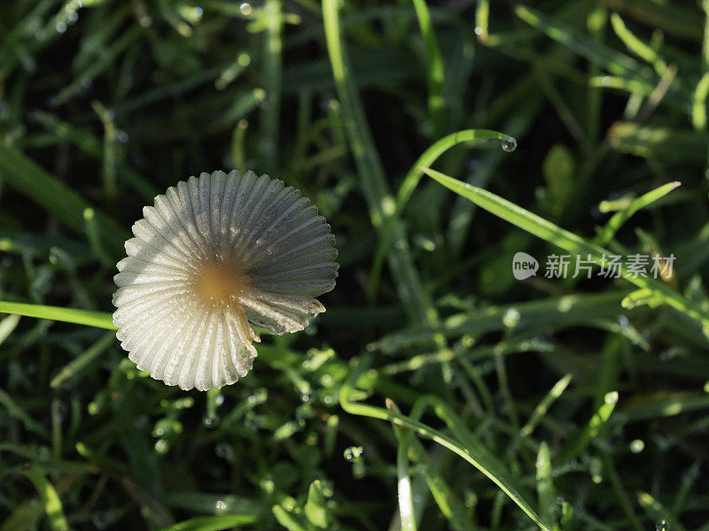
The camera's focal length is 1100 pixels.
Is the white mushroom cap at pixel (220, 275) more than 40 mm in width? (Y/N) N.
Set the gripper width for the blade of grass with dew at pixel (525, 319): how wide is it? 3 mm.
